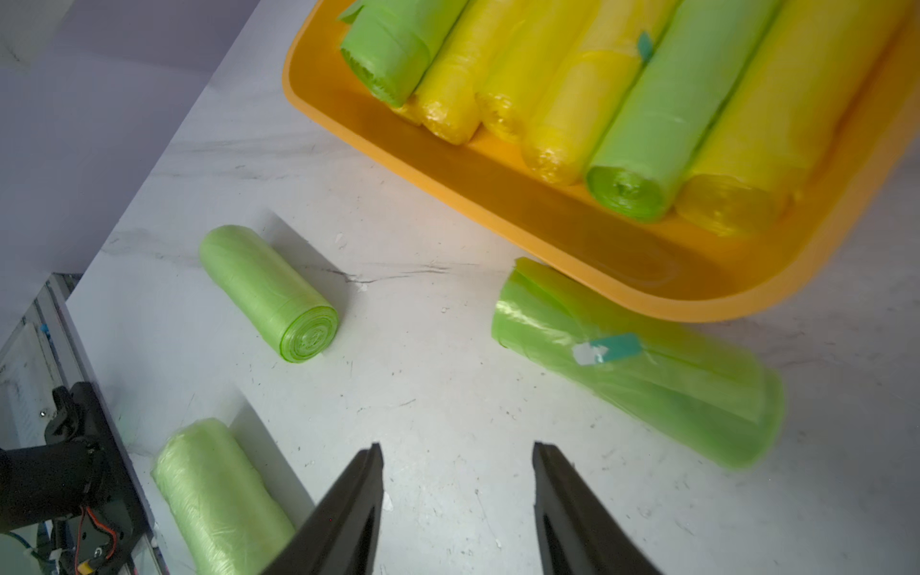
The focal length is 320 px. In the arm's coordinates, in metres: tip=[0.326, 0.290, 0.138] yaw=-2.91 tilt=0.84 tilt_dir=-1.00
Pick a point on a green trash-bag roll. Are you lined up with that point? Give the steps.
Green trash-bag roll: pixel (234, 525)
Where the gripper would land if it went straight down: (522, 428)
Error right in the picture ~ -0.185 m
Error up in the picture ~ -0.059 m
Picture right, in the arm's axes = (cos(yaw), sin(yaw)) = (cos(-2.91), sin(-2.91)) = (-0.973, -0.230)
Picture up, in the arm's axes = (-sin(yaw), cos(yaw)) = (0.230, -0.973)
Move = error right * picture right + error up * picture up = -0.185 * (-0.973, -0.230) + (-0.059) * (0.230, -0.973) = (0.166, 0.100) m
New position = tip + move = (0.326, 0.290) + (0.166, 0.100) = (0.492, 0.390) m
Length of the move = sqrt(0.166**2 + 0.100**2) = 0.194 m
Lined up (within 0.02 m)? 0.194 >= 0.02, so no
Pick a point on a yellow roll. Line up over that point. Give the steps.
Yellow roll: pixel (589, 86)
Where the gripper would land if it went straight down: (522, 428)
Error right in the picture ~ 0.058 m
Error up in the picture ~ 0.174 m
Picture right, in the arm's axes = (cos(yaw), sin(yaw)) = (cos(-2.91), sin(-2.91)) = (-0.973, -0.230)
Picture up, in the arm's axes = (-sin(yaw), cos(yaw)) = (0.230, -0.973)
Move = error right * picture right + error up * picture up = 0.058 * (-0.973, -0.230) + 0.174 * (0.230, -0.973) = (-0.016, -0.183) m
New position = tip + move = (0.326, 0.290) + (-0.016, -0.183) = (0.310, 0.107) m
Length of the move = sqrt((-0.016)**2 + (-0.183)**2) = 0.184 m
Lined up already (within 0.02 m)? 0.184 >= 0.02, so no
